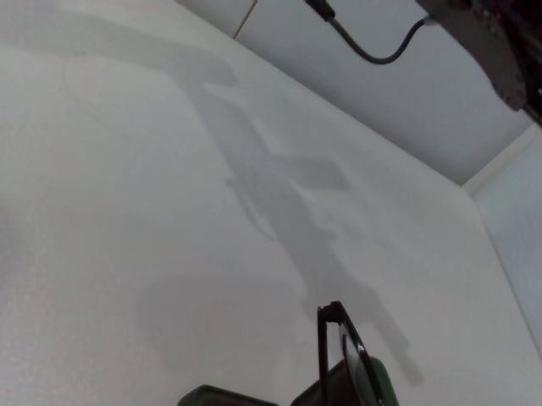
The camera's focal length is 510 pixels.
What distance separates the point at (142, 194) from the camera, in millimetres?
Close to 349mm.
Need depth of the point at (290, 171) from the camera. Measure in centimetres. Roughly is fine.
Maybe 48cm.
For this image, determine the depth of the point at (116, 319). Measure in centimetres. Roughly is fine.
28cm from the camera.
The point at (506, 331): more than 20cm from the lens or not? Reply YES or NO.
YES
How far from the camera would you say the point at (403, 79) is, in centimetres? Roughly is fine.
Close to 61cm.
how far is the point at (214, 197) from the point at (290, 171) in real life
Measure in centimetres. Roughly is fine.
That's roughly 11cm.
